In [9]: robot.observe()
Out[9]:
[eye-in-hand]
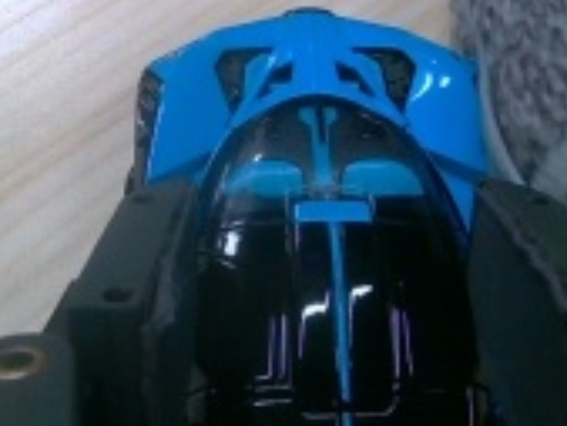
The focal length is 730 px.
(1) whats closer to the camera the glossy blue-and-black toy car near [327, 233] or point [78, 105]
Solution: the glossy blue-and-black toy car near [327, 233]
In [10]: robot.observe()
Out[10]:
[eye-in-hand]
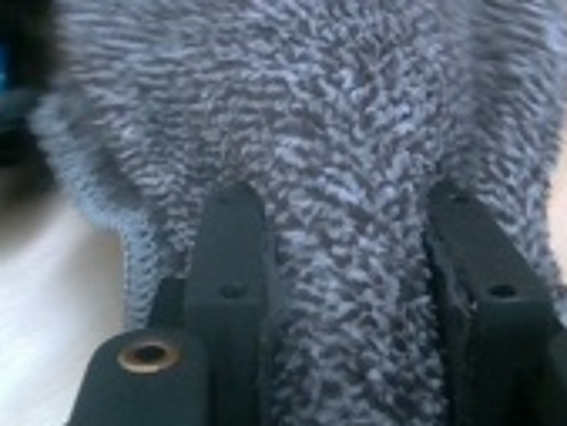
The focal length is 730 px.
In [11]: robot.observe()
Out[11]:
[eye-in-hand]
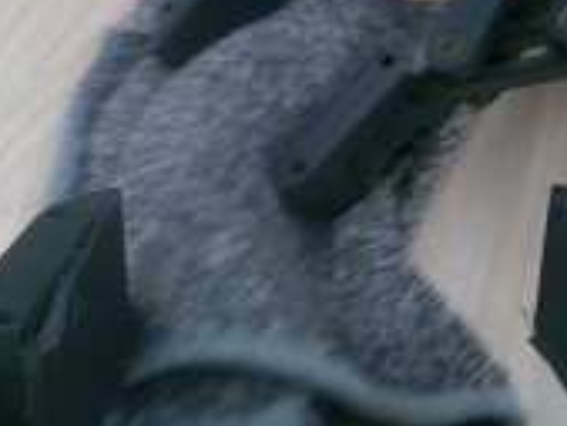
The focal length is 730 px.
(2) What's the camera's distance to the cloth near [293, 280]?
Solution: 129 millimeters
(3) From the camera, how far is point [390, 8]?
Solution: 183 millimeters
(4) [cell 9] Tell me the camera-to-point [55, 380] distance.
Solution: 65 millimeters
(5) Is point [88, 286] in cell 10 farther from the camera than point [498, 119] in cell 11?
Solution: no
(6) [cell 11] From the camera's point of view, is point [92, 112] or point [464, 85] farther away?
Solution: point [92, 112]
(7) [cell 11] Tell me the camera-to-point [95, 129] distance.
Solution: 172 millimeters
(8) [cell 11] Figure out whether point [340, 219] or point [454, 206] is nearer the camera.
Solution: point [340, 219]
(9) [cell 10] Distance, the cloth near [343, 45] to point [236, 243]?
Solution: 35 millimeters
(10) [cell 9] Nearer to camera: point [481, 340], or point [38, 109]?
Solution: point [481, 340]
